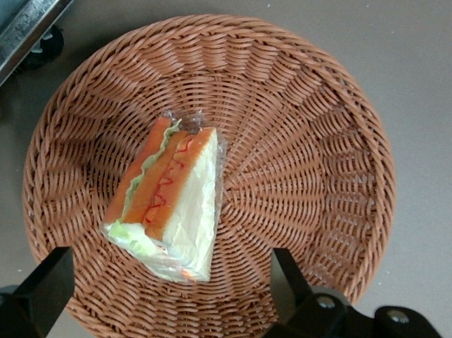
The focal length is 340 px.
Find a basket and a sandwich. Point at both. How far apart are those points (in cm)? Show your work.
Basket: pixel (301, 152), depth: about 29.9 cm
Sandwich: pixel (172, 199), depth: about 20.2 cm
Gap across the image: about 11.0 cm
Depth gap = 29.9 - 20.2 = 9.7 cm
Total distance = sqrt(gap across the image^2 + depth gap^2) = sqrt(11.0^2 + 9.7^2) = 14.7 cm
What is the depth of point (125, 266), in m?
0.314
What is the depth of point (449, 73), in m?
0.306
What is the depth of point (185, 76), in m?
0.292
